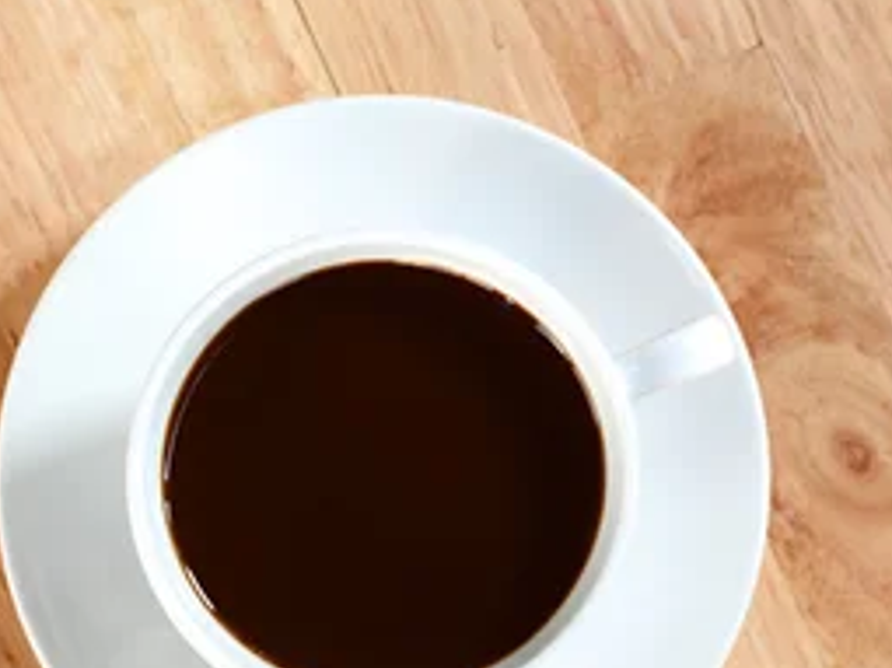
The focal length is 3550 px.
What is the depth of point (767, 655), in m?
0.746
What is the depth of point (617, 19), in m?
0.751
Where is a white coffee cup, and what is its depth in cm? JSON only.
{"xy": [463, 264], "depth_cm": 66.4}
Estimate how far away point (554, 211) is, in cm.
69.6
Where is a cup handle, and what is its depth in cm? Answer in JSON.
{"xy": [676, 358], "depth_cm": 64.7}
